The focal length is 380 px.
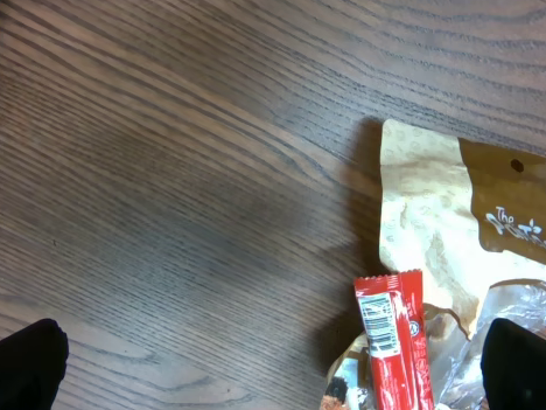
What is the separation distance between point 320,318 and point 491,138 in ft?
0.484

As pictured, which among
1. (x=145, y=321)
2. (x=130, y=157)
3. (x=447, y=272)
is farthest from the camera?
(x=145, y=321)

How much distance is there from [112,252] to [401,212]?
16.5 centimetres

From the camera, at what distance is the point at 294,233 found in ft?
0.741

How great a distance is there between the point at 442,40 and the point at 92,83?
0.628 feet

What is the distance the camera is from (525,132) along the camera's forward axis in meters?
0.221

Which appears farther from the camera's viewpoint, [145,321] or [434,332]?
[145,321]

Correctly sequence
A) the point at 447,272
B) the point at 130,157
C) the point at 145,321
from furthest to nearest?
the point at 145,321
the point at 130,157
the point at 447,272

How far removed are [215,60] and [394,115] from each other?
0.341ft

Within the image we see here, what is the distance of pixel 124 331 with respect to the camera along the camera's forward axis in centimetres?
23.5

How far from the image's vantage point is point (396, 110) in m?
0.214

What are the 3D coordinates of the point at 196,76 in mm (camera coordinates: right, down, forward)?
(-41, -69, 204)

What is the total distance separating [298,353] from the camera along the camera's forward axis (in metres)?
0.244

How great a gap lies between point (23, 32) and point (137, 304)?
6.40 inches

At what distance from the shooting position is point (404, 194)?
188mm

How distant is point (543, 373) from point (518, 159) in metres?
0.167

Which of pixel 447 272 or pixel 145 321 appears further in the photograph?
pixel 145 321

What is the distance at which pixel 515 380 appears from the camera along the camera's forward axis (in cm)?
8.4

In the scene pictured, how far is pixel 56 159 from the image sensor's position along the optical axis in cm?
21.0

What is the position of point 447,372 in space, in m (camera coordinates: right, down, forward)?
(0.098, 0.094, 0.213)

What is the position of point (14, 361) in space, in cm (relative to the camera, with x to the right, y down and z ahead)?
(-5.2, 3.1, 7.4)

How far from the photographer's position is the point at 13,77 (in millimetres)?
199

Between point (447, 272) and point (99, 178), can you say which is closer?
point (447, 272)
